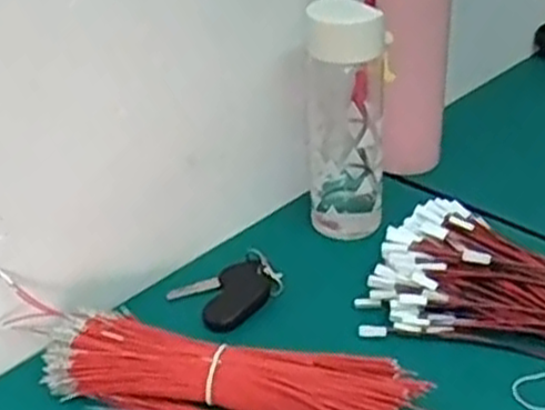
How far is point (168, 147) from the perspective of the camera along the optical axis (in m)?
0.623

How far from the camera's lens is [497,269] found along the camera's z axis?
0.577m

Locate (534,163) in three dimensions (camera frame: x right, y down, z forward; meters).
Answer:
(0.304, -0.048, 0.939)

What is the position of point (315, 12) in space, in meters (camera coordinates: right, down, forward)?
(0.032, -0.141, 0.602)

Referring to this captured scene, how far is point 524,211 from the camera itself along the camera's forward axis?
101.0cm

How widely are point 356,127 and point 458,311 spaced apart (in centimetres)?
20.0

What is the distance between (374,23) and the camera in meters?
0.600

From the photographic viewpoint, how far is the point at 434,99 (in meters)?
0.732

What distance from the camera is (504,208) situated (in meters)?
1.027

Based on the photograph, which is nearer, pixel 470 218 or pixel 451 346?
pixel 451 346

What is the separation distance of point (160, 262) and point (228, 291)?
0.060 metres

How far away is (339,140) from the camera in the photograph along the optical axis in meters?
0.683

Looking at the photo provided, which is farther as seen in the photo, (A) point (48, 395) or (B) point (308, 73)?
(B) point (308, 73)

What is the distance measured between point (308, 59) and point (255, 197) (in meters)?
0.116

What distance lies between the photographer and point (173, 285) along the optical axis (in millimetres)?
631

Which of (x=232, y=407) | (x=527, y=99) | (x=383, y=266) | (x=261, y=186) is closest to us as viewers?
(x=232, y=407)

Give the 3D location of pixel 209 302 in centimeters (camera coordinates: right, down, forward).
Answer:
(-4.7, 7.2, 60.7)

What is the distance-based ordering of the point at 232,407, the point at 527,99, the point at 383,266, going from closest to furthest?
the point at 232,407, the point at 383,266, the point at 527,99

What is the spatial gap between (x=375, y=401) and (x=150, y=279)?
0.735ft

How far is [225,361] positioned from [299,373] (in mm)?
47

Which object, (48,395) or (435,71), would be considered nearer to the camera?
(48,395)

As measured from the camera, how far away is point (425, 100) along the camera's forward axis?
73.2 cm

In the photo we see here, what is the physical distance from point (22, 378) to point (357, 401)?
227 mm
